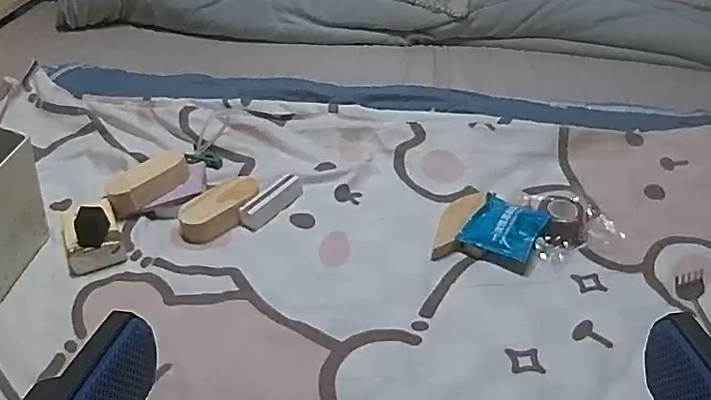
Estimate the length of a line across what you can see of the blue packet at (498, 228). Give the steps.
Actual span ≈ 6.1 cm
Edges: (469, 219), (533, 241)
Span in the image = √((533 − 469)² + (241 − 219)²) = 68 px
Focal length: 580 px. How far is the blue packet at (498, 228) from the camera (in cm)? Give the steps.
Depth = focal length × actual span / span in the image = 580 × 6.1 / 68 = 52.0 cm
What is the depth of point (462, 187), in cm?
58.1
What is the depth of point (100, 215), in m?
0.462
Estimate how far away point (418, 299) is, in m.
0.460
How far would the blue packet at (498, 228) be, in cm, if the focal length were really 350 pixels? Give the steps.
Depth = focal length × actual span / span in the image = 350 × 6.1 / 68 = 31.4 cm
